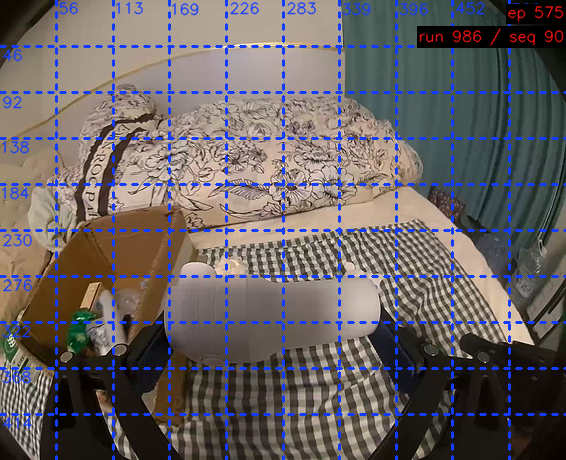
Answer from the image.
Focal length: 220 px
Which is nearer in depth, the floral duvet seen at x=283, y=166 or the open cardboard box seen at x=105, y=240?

open cardboard box

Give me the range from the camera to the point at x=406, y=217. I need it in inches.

19.4

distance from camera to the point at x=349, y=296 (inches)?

3.6

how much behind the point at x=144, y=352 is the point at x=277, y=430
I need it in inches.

4.6

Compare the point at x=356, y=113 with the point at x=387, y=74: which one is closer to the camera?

point at x=356, y=113

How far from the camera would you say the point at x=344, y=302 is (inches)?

3.5

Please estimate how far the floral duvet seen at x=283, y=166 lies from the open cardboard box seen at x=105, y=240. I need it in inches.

16.5

